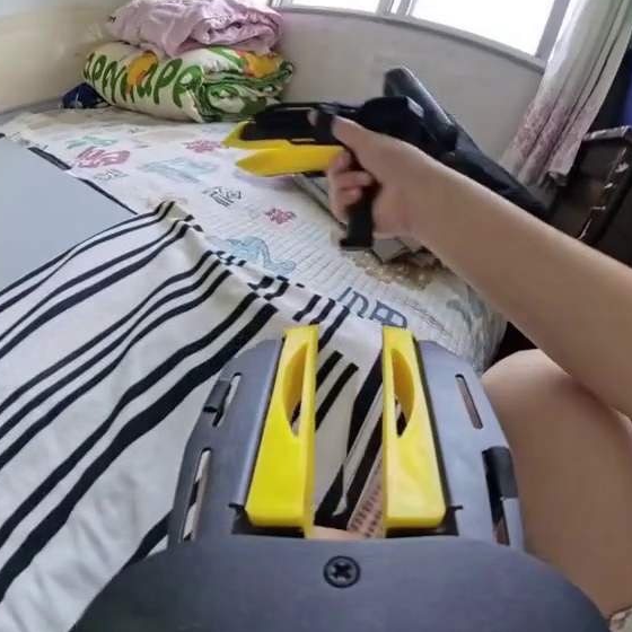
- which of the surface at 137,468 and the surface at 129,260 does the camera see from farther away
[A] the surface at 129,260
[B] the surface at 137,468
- [A] the surface at 129,260
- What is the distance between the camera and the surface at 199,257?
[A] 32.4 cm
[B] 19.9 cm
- [A] 32.4 cm
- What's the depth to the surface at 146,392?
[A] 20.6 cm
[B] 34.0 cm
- [A] 20.6 cm
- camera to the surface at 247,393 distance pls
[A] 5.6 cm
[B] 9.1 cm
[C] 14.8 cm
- [B] 9.1 cm
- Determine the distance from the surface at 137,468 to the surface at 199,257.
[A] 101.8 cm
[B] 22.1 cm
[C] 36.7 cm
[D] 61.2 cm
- [B] 22.1 cm
